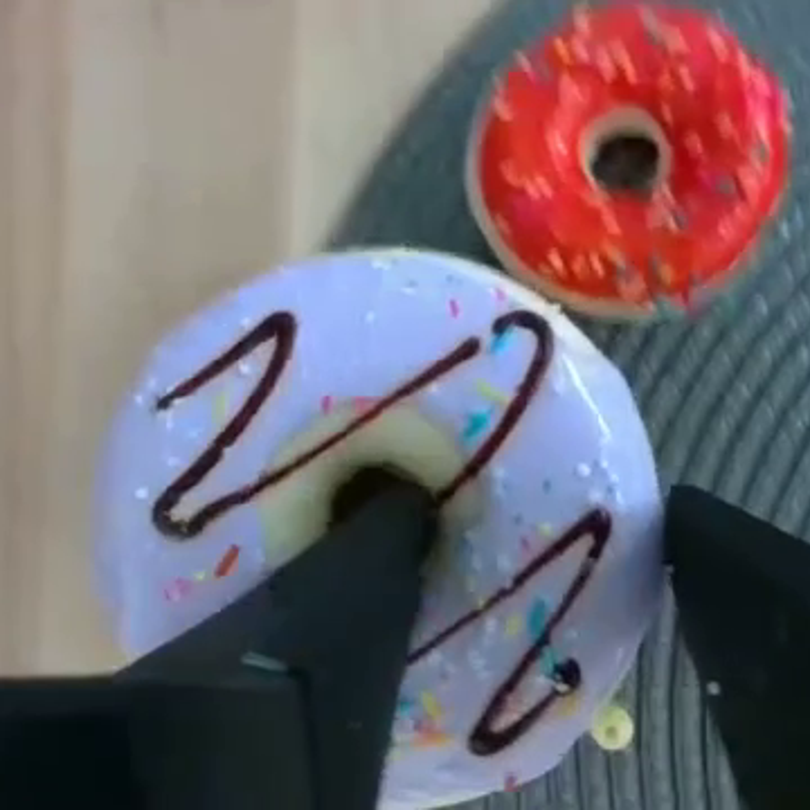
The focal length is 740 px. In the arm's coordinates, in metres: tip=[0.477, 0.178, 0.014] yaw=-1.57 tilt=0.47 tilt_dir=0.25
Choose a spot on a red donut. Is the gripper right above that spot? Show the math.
Red donut: pixel (628, 167)
Going straight down, the gripper lands at: (559, 528)
Gap right in the image: about 0.011 m
Gap up in the image: about 0.053 m
Image right, in the arm's axes = (cos(yaw), sin(yaw)) = (cos(-1.57), sin(-1.57)) = (0.001, -1.000)
Image up, in the arm's axes = (-sin(yaw), cos(yaw)) = (1.000, 0.001)
Move = gap right * image right + gap up * image up = 0.011 * (0.001, -1.000) + 0.053 * (1.000, 0.001) = (0.053, -0.011) m
Goal = tip + move = (0.477, 0.178) + (0.053, -0.011) = (0.530, 0.167) m
Length of the move = sqrt(0.053^2 + (-0.011)^2) = 0.054 m
Lined up (within 0.02 m)? 0.054 >= 0.02, so no
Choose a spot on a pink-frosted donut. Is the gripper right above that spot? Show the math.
Pink-frosted donut: pixel (383, 358)
Going straight down, the gripper lands at: (559, 528)
Gap right in the image: about -0.023 m
Gap up in the image: about 0.024 m
Image right, in the arm's axes = (cos(yaw), sin(yaw)) = (cos(-1.57), sin(-1.57)) = (0.001, -1.000)
Image up, in the arm's axes = (-sin(yaw), cos(yaw)) = (1.000, 0.001)
Move = gap right * image right + gap up * image up = -0.023 * (0.001, -1.000) + 0.024 * (1.000, 0.001) = (0.024, 0.023) m
Goal = tip + move = (0.477, 0.178) + (0.024, 0.023) = (0.501, 0.201) m
Length of the move = sqrt(0.024^2 + 0.023^2) = 0.033 m
Lined up (within 0.02 m)? 0.033 >= 0.02, so no
